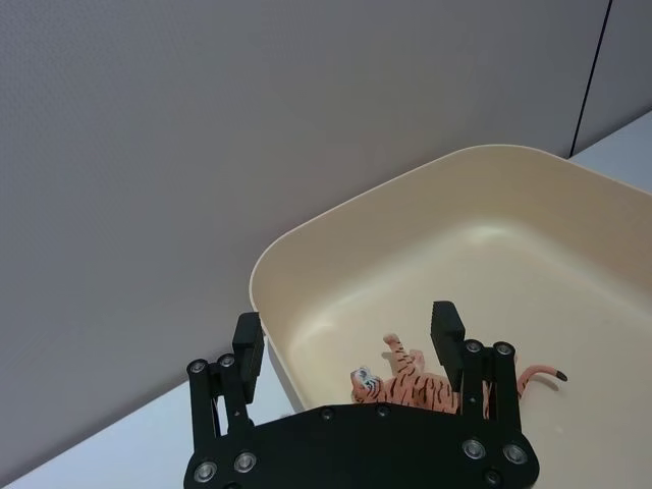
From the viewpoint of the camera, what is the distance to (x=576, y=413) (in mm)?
237

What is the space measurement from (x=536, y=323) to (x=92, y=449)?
302 mm

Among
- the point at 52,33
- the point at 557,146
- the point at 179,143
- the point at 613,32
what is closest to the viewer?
the point at 52,33

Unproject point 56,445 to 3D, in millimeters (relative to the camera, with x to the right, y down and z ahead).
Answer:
(-170, 127, 252)

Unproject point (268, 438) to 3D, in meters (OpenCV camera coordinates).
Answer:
(-0.016, 0.054, 0.113)

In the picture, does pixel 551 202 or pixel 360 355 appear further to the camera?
pixel 551 202

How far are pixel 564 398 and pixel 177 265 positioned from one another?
0.248m

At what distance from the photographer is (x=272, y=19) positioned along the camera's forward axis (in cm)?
18.5

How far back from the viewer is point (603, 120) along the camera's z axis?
0.442 m

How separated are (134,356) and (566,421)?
0.267 meters

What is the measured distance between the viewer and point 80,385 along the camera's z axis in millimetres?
243

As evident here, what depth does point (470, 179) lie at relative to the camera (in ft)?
1.061

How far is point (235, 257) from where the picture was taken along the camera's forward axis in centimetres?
25.7

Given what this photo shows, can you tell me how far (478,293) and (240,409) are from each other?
0.225m

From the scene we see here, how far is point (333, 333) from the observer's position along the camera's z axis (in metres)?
0.283

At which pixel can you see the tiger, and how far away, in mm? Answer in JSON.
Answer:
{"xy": [428, 385], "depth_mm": 229}

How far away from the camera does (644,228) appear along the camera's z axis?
0.268 metres

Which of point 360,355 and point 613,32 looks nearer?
point 360,355
